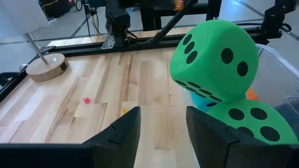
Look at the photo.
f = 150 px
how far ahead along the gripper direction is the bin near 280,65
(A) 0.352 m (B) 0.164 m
B
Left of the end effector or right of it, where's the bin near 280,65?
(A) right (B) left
A
